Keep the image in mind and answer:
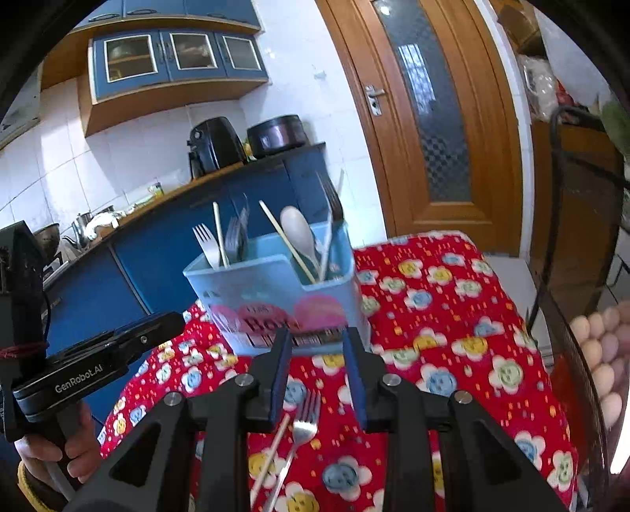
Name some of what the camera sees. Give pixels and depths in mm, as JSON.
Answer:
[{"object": "metal fork", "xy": [330, 201], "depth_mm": 226}]

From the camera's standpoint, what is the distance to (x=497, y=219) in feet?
3.414

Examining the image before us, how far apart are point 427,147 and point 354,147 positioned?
41.6cm

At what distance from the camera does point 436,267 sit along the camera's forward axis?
1.121 ft

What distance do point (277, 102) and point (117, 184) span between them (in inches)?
41.84

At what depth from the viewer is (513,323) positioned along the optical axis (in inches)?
7.99

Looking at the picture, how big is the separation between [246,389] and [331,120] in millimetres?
1462

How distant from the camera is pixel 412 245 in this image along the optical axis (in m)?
0.403

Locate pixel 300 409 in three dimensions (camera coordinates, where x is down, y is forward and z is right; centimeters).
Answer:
(13.4, 21.2, -1.5)

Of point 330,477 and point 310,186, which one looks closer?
point 330,477

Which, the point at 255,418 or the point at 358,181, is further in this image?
the point at 358,181

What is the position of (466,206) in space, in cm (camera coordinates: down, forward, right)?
(-37.2, 111.2, 83.4)

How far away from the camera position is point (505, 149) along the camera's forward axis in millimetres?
816

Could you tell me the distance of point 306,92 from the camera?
114.2 cm

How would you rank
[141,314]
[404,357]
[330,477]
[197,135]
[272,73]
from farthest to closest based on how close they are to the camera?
1. [272,73]
2. [197,135]
3. [141,314]
4. [404,357]
5. [330,477]

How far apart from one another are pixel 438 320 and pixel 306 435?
194mm

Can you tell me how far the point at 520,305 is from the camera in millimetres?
814

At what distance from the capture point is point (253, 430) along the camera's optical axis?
6.5 cm
